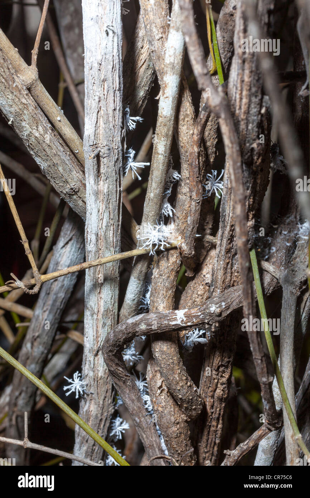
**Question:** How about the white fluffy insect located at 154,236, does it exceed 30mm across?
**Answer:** no

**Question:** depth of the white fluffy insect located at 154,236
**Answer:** approx. 151mm

